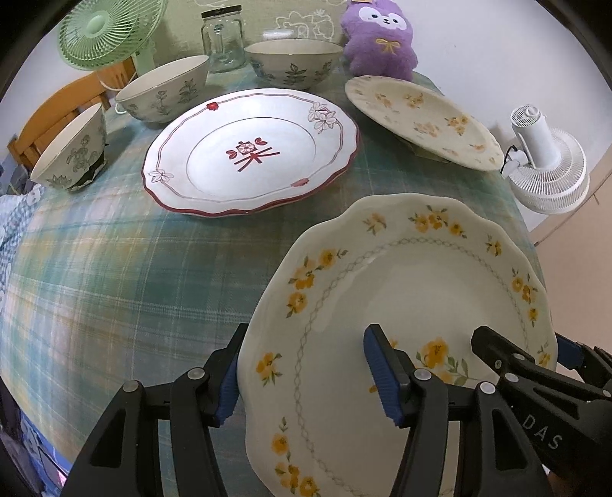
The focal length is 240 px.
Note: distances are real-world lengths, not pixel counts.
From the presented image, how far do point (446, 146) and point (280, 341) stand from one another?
0.686 feet

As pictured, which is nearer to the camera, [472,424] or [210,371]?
[472,424]

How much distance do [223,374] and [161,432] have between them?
88 millimetres

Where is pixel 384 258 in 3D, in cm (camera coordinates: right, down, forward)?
(4.5, -0.5, 13.5)

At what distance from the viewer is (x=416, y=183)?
18.4 centimetres

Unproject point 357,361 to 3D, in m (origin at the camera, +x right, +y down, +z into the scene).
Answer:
(0.026, 0.050, 0.117)

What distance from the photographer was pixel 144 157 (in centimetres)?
19.1

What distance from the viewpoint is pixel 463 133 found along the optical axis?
0.221 m

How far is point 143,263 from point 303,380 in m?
0.137

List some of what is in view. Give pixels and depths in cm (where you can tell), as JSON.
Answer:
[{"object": "glass jar", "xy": [224, 38]}, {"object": "matching yellow-flowered plate", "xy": [420, 118], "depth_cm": 23.8}, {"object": "green fan", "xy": [106, 30]}, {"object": "purple plush toy", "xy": [382, 38]}, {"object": "wooden chair", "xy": [49, 118]}, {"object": "red-rimmed white plate", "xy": [248, 153], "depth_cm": 18.2}]

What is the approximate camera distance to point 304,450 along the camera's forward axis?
0.085 m

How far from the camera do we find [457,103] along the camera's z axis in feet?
1.360

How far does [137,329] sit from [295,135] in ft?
0.671

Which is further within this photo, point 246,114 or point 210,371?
point 246,114

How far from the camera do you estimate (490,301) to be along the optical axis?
129 mm

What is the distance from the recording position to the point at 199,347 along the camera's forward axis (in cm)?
12.2

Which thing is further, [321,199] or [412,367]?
[321,199]

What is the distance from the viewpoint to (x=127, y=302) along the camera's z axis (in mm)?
129
